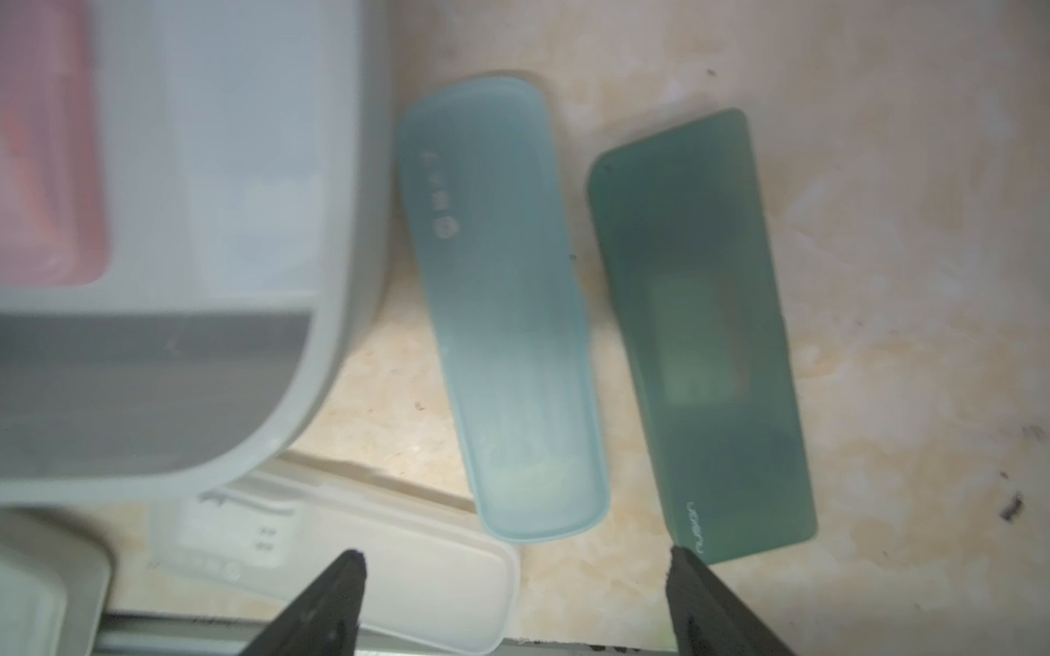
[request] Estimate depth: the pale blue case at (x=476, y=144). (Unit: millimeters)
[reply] 169
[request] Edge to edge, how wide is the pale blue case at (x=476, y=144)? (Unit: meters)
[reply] 0.074
